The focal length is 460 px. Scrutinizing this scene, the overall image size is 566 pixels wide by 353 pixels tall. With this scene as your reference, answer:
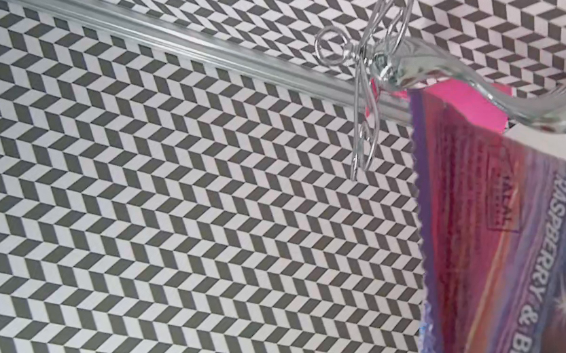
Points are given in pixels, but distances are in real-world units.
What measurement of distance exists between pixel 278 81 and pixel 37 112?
37.2 centimetres

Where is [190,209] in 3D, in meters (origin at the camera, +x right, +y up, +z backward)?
(-0.139, -0.055, -0.801)

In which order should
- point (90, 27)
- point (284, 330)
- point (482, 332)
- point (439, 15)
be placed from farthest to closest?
point (90, 27) → point (284, 330) → point (439, 15) → point (482, 332)

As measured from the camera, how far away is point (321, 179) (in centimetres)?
81.6

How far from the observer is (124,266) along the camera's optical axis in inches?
30.67

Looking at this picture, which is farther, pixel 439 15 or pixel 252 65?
pixel 252 65

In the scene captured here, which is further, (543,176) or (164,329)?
(164,329)

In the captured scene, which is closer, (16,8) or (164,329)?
(164,329)

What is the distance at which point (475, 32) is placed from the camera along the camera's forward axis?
59.3 cm

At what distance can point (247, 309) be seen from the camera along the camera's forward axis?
0.766 meters

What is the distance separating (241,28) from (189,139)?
19.1 centimetres

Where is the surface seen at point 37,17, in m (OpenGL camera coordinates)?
(-0.371, 0.229, -0.861)

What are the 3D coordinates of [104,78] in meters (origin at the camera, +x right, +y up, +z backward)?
(-0.273, 0.143, -0.844)

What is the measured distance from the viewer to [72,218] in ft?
2.603

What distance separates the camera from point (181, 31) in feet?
2.757

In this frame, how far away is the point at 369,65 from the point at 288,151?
389 millimetres

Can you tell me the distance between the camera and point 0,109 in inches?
32.54

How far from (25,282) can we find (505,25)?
30.20 inches

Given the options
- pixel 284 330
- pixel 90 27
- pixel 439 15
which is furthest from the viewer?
pixel 90 27

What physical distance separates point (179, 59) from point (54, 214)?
30.2cm

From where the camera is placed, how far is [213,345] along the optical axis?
75.5 centimetres

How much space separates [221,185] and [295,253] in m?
0.163

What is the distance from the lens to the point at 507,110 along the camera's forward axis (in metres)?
0.454
